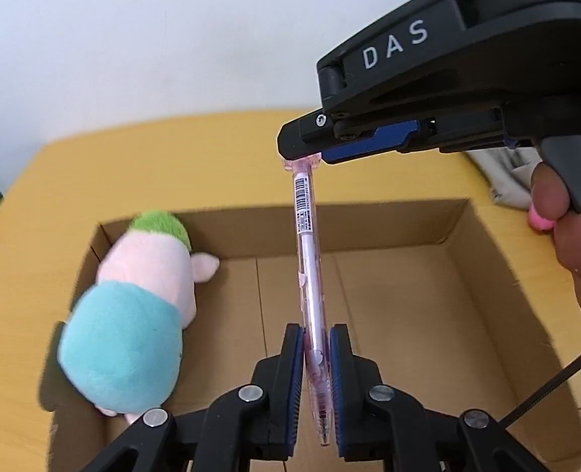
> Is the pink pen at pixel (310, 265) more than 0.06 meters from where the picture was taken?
yes
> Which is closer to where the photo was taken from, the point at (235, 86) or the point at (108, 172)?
the point at (108, 172)
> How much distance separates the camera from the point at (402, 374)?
0.279 meters
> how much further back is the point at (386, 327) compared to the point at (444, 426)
0.258 meters
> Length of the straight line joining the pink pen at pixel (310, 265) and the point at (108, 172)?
0.552 meters
